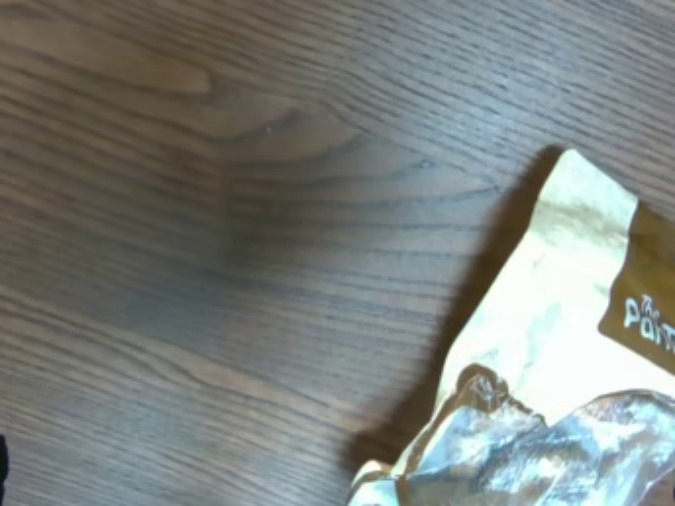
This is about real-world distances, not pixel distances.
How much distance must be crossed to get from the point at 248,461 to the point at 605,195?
0.682ft

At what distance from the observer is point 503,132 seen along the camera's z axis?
277 millimetres

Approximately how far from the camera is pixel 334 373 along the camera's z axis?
30.4 centimetres

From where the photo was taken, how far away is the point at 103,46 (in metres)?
0.265

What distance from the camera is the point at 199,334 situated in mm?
297

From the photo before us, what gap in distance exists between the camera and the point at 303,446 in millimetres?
313

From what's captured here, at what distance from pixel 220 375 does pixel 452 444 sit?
11.0 cm

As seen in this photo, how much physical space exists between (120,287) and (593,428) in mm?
217

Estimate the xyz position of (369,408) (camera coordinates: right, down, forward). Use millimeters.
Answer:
(15, 74, 308)

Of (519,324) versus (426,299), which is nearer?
(519,324)

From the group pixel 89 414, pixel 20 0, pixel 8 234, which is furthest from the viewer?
pixel 89 414

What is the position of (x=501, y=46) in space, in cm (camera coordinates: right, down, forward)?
(7.0, -8.8, 26.8)

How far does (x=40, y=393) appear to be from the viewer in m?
0.304

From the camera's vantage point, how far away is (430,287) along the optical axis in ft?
0.964

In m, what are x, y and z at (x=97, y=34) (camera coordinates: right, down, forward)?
(-0.102, -0.093, 0.264)

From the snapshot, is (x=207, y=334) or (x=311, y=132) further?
(x=207, y=334)

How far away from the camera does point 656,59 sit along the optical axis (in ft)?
0.889

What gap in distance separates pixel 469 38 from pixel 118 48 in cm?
14.9

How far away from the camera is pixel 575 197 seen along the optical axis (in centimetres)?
27.6

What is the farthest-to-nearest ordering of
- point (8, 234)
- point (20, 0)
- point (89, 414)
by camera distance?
point (89, 414) → point (8, 234) → point (20, 0)

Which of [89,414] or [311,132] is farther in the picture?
[89,414]

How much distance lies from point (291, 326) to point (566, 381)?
0.398 feet
